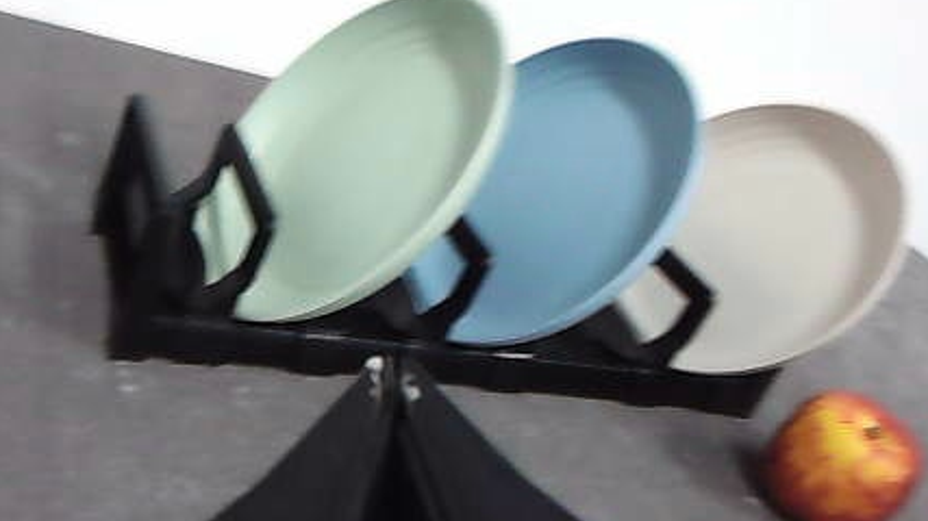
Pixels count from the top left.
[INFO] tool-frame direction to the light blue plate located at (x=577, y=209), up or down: down
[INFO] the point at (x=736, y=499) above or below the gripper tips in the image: below
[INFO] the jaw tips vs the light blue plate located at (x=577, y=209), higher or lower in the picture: lower
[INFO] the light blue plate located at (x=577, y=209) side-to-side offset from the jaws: 10.1 centimetres to the right
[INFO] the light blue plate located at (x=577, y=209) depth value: 53.6 centimetres
